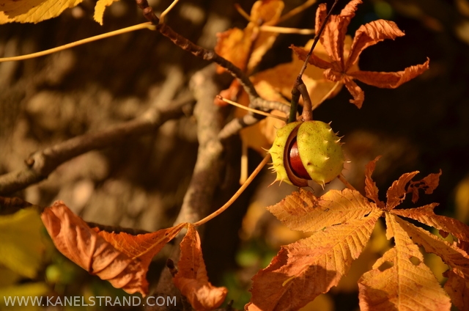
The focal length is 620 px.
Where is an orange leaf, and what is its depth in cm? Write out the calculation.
Pixel: (105, 248)
Endpoints: (42, 221), (148, 264)
Apparent span = sqrt((148 - 42)^2 + (264 - 221)^2) = 114 px
Real span ≈ 7.1 cm
Distance = focal length * real span / apparent span = 620 * 7.1 / 114 = 38.6 cm
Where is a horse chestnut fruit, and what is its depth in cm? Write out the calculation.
Pixel: (306, 153)
Endpoints: (269, 152), (343, 155)
Apparent span = sqrt((343 - 269)^2 + (155 - 152)^2) = 74 px
Real span ≈ 5.1 cm
Distance = focal length * real span / apparent span = 620 * 5.1 / 74 = 42.7 cm
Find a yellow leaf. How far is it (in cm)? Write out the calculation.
Pixel: (321, 209)
Endpoints: (272, 213), (374, 205)
Apparent span = sqrt((374 - 272)^2 + (213 - 205)^2) = 102 px
Real span ≈ 7.1 cm
Distance = focal length * real span / apparent span = 620 * 7.1 / 102 = 43.2 cm
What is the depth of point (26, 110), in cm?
63.2
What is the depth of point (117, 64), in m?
0.65
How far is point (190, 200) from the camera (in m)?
0.55
